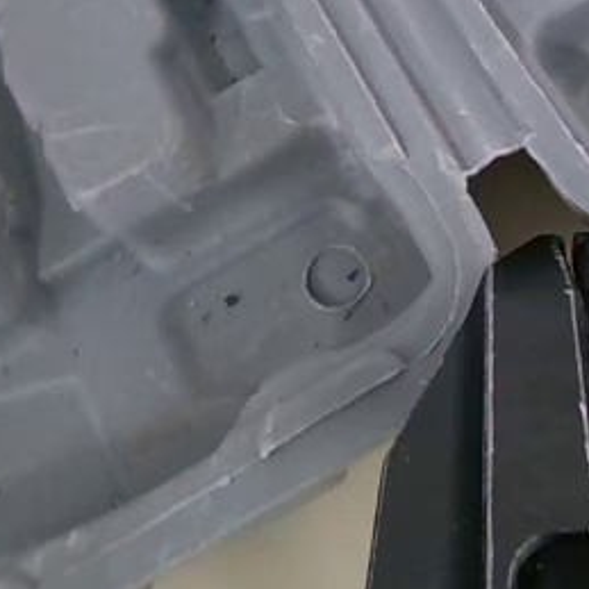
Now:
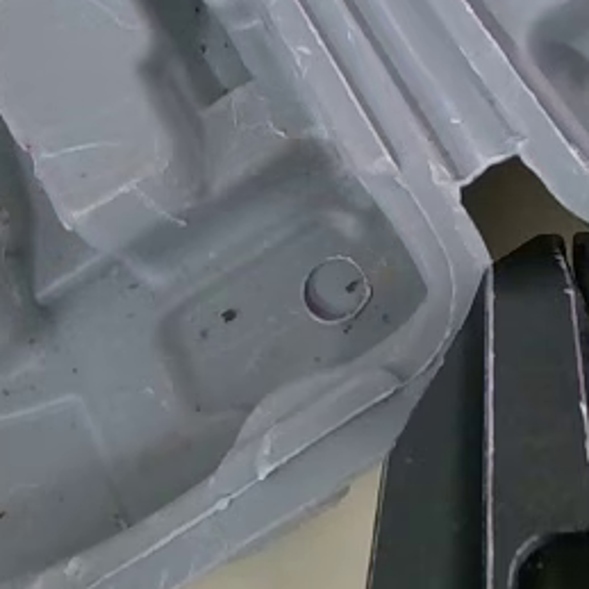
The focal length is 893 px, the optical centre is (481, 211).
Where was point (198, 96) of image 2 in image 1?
[208, 84]
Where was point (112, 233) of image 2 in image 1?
[119, 215]
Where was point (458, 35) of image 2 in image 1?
[468, 32]
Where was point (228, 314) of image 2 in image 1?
[231, 299]
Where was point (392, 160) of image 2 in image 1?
[400, 148]
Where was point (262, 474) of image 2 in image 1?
[264, 452]
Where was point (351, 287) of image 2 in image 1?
[352, 276]
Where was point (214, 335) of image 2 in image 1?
[216, 319]
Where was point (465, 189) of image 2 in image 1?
[471, 179]
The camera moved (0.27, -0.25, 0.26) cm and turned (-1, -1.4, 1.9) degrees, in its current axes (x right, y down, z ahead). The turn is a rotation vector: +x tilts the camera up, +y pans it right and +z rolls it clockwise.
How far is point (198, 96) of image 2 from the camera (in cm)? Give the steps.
Same point in image 1: (208, 84)
Lens distortion: small
Corrected for the turn = (208, 84) rotated by (1, 1.4, -1.9) degrees = (227, 78)
Parallax in x = 227 − 198 = 29 px
Pixels from centre = 227 − 481 = -254 px
Depth = (focal length × move right − pixels from centre × move ahead) / parallax = (893 × 0.27 − (-254) × 0.26) / 29 = (241.11 − (-66.04)) / 29 = 307.15 / 29 = 10.6 cm
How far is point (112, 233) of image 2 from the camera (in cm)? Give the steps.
Same point in image 1: (119, 215)
Lens distortion: small
Corrected for the turn = (119, 215) rotated by (1, 1.4, -1.9) degrees = (144, 211)
Parallax in x = 144 − 112 = 32 px
Pixels from centre = 144 − 481 = -337 px
Depth = (focal length × move right − pixels from centre × move ahead) / parallax = (893 × 0.27 − (-337) × 0.26) / 32 = (241.11 − (-87.62)) / 32 = 328.73 / 32 = 10.3 cm
